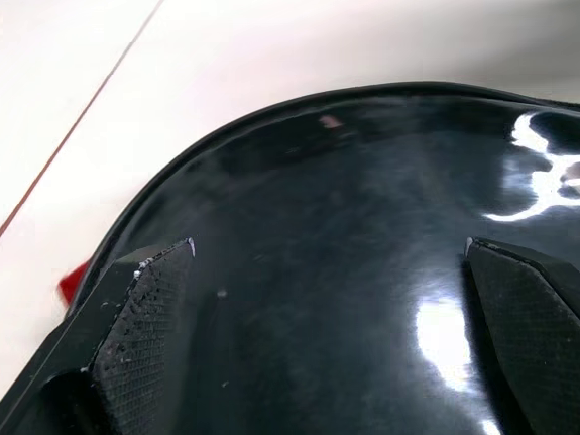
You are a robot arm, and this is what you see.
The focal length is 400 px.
Order pixel (23, 186) and pixel (417, 332) by distance to the camera: which is closest?
=> pixel (417, 332)
Work out how far pixel (324, 377) is from the camera's viewpoint. Answer in centimetres.
=> roughly 9.2 cm
depth check: pixel (48, 145) vs pixel (365, 236), which is farther
=> pixel (48, 145)
Depth of pixel (552, 422) from the viewer (centimetres)?
=> roughly 6.6 cm
